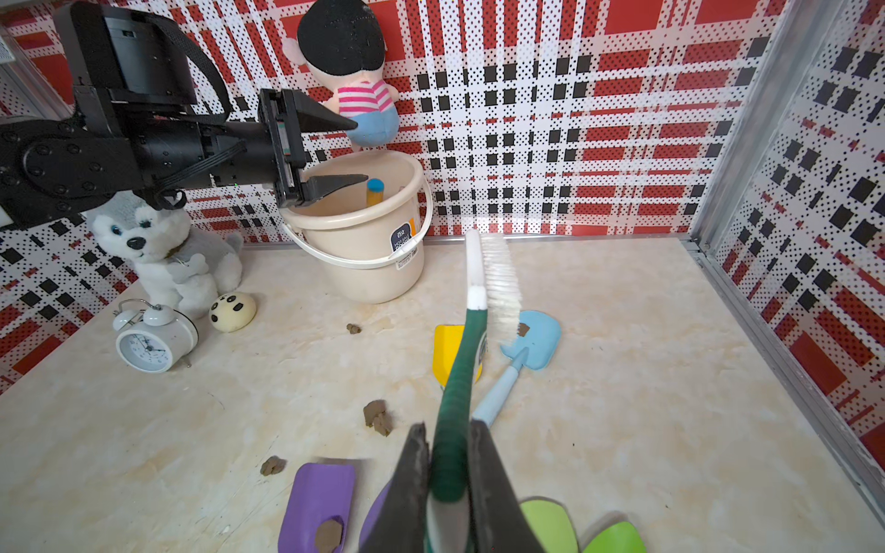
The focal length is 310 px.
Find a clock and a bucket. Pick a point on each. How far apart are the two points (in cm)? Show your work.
Clock: at (158, 337), depth ≈ 43.6 cm
Bucket: at (364, 240), depth ≈ 42.0 cm
Offset in the image plane ≈ 32.2 cm
Depth offset = 43.6 - 42.0 = 1.6 cm
Distance = √(offset in the image plane² + depth offset²) = √(32.2² + 1.6²) = 32.2 cm
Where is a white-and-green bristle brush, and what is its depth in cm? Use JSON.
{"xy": [493, 286], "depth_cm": 15.9}
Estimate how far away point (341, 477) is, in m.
0.332
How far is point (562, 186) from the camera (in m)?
0.601
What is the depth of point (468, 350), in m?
0.123
